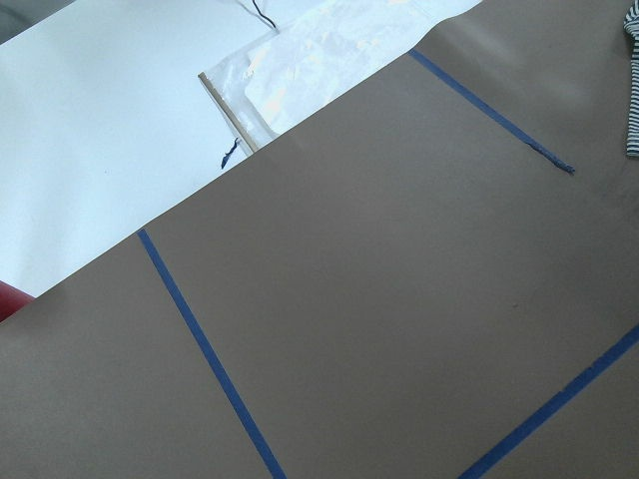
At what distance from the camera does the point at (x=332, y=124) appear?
56.3 cm
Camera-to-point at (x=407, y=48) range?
73.8 cm
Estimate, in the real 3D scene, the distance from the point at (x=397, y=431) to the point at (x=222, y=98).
58.2 cm
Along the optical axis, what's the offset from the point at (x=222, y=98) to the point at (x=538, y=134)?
-25.1 cm
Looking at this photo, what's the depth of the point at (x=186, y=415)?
43.8 cm
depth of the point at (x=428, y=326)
43.5 cm
